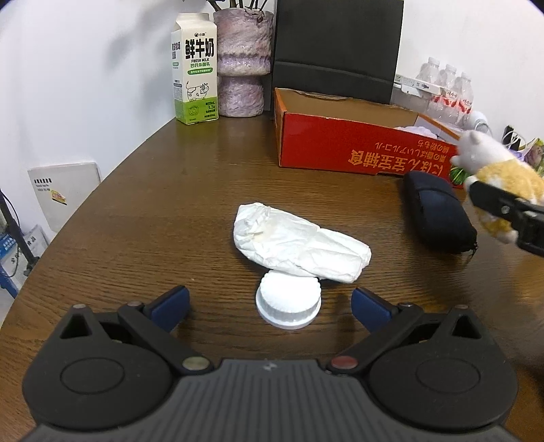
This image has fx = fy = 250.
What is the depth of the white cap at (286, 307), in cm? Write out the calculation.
Physical size ≈ 3.3 cm
Opposite edges: (283, 329), (292, 276)
Apparent size = √((292 - 283)² + (329 - 276)²) = 54 px
Depth = focal length · physical size / apparent size = 250 · 3.3 / 54 = 15.3 cm
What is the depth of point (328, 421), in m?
0.039
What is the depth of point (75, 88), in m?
0.506
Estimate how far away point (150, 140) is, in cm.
38.3
